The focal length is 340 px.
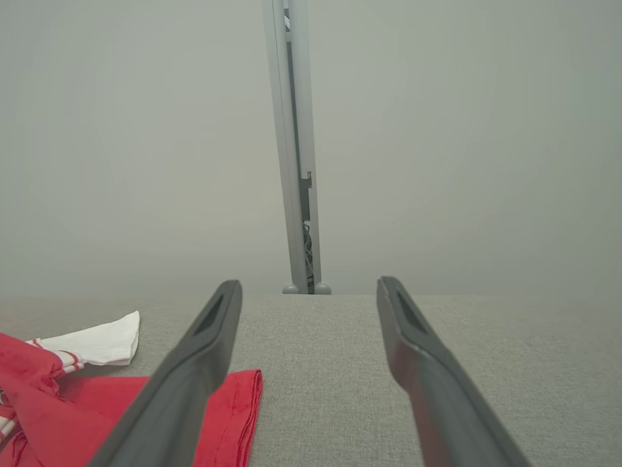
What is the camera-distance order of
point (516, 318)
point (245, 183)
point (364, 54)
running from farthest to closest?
point (245, 183), point (364, 54), point (516, 318)

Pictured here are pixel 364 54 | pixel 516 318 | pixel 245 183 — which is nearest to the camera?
pixel 516 318

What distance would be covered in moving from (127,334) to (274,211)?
38.9cm

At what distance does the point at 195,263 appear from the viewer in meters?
0.767

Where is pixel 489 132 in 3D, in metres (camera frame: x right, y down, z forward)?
(0.323, -0.183, 0.607)

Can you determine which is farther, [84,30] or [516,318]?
[84,30]

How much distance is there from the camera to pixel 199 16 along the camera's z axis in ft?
1.943

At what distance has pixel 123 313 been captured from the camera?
45.8 centimetres

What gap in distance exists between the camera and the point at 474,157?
0.624m

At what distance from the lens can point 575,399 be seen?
0.270 m

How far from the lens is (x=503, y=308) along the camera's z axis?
1.345ft

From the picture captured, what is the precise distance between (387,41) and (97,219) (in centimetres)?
70.7

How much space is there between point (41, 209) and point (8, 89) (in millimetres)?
258

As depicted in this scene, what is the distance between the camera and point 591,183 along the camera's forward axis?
1.995 ft

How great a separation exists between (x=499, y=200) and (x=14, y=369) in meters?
0.740

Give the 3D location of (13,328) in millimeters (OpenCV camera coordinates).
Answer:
(-410, 131, 443)

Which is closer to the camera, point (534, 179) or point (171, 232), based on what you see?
point (534, 179)

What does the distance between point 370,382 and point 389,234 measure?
0.432 meters

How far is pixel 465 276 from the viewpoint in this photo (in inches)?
27.85

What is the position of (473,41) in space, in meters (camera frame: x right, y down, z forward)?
(0.276, -0.326, 0.562)

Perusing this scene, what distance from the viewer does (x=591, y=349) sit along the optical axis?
32.7 centimetres

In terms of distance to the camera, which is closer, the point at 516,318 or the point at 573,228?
the point at 516,318

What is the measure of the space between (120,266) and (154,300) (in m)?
0.365
